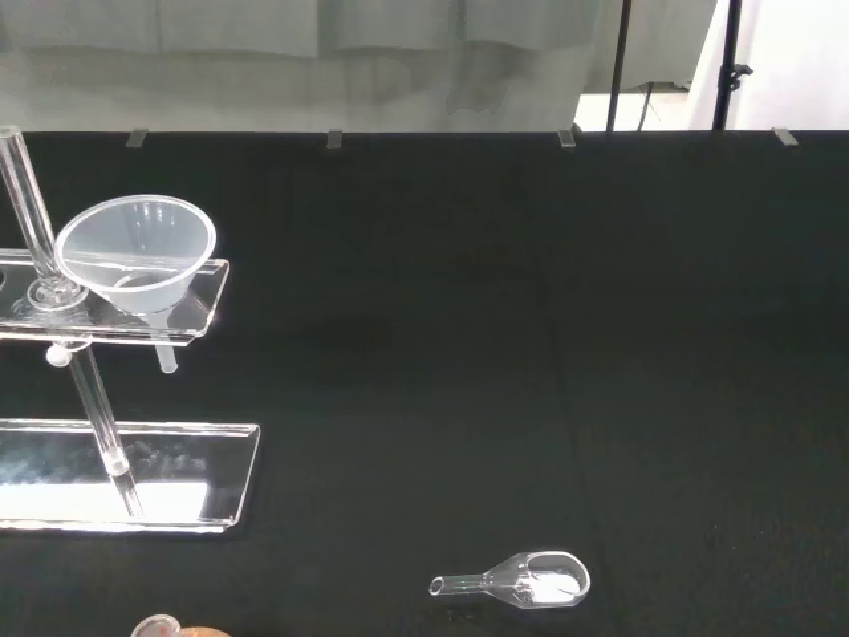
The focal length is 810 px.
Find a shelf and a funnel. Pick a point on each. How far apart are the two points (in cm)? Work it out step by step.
Shelf: at (200, 308), depth ≈ 49.9 cm
Funnel: at (134, 250), depth ≈ 51.2 cm
Difference across the image ≈ 5.8 cm
Depth difference = 51.2 − 49.9 = 1.3 cm
Distance = √(difference across the image² + depth difference²) = √(5.8² + 1.3²) = 5.9 cm
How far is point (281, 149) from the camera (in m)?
1.011
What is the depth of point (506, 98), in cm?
118.0
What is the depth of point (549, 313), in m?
0.778
